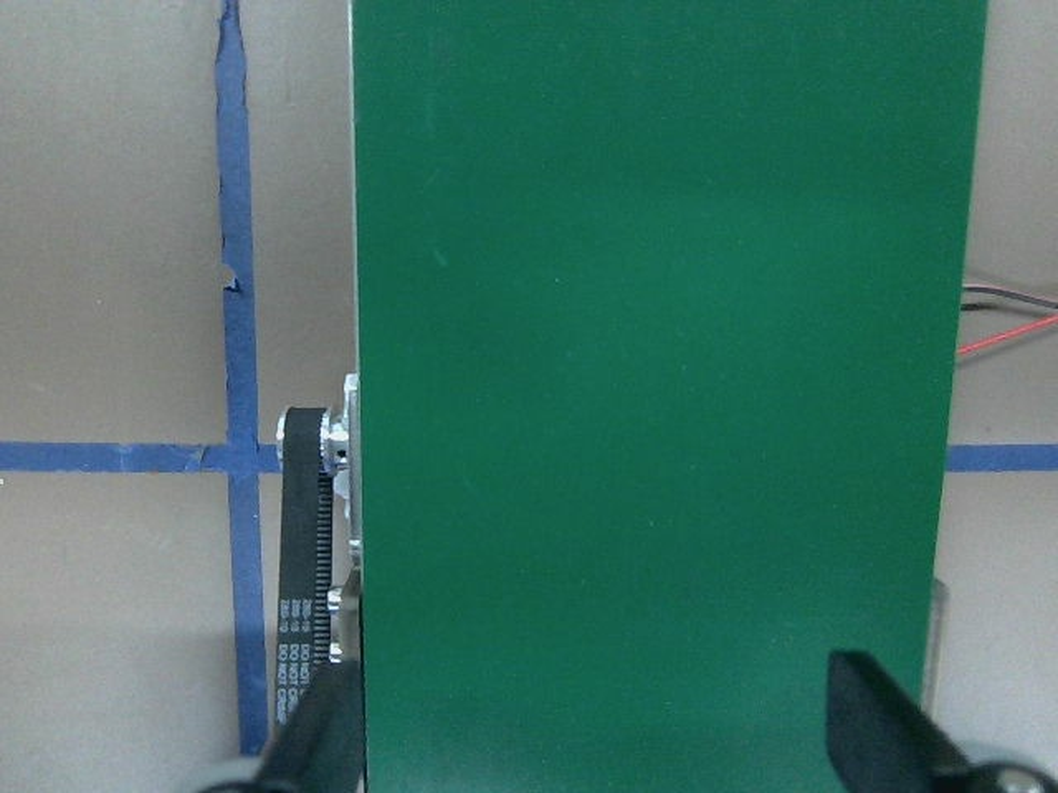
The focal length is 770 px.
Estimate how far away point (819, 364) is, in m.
0.19
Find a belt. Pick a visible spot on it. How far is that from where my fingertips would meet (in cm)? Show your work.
Where the fingertips would meet: pixel (588, 673), depth ≈ 16.0 cm
Belt: pixel (662, 331), depth ≈ 19.0 cm
Forward = object depth − fingertip depth = 19.0 − 16.0 = 3.0 cm
Right of the fingertips ≈ 2.0 cm
Down from the fingertips ≈ -7.4 cm
Total distance = √(forward² + right² + down²) = √(3.0² + 2.0² + (-7.4)²) = 8.2 cm
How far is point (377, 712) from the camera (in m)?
0.20
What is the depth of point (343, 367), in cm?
25.8
